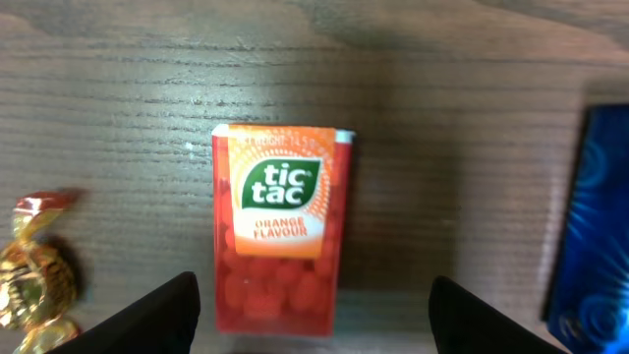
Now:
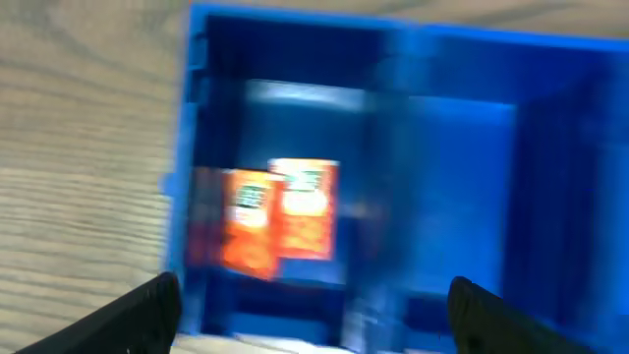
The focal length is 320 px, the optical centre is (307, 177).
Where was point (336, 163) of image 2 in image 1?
out of view
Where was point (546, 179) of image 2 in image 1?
out of view
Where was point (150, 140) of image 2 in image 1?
out of view
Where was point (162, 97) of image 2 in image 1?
out of view
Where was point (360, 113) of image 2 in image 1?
out of view
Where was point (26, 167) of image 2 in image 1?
out of view
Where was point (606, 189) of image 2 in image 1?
out of view
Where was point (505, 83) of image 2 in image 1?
out of view
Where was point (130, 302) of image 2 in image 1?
on the gripper
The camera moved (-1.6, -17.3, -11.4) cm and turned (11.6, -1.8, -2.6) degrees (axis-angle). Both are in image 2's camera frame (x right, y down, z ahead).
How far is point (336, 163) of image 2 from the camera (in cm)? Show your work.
In image 1: out of view, so can't triangulate
Estimated depth ≈ 21.4 cm
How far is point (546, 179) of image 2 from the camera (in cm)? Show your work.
In image 1: out of view, so can't triangulate
Estimated depth ≈ 17.6 cm
